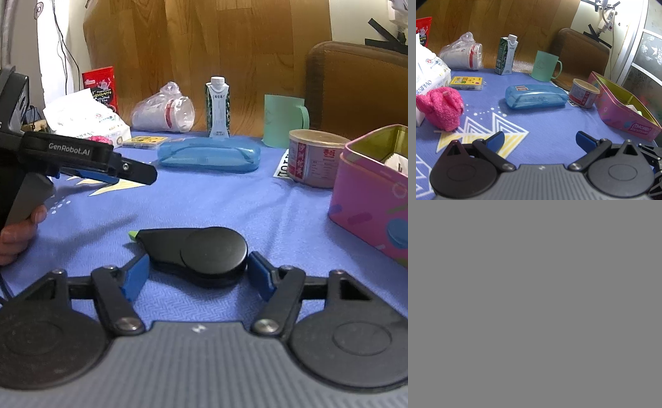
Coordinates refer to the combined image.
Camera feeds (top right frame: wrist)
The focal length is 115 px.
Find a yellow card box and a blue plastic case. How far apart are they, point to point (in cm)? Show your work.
Yellow card box: at (467, 83), depth: about 21.6 cm
Blue plastic case: at (536, 97), depth: about 22.2 cm
Gap in the image plane: about 16.2 cm
Depth gap = 22.2 - 21.6 = 0.6 cm
Distance = sqrt(gap in the image plane^2 + depth gap^2) = sqrt(16.2^2 + 0.6^2) = 16.2 cm
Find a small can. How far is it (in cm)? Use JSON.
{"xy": [583, 94], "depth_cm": 28.7}
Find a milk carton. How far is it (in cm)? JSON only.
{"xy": [506, 57], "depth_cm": 32.0}
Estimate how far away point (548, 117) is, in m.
0.222
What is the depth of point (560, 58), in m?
0.458
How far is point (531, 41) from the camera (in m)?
0.411
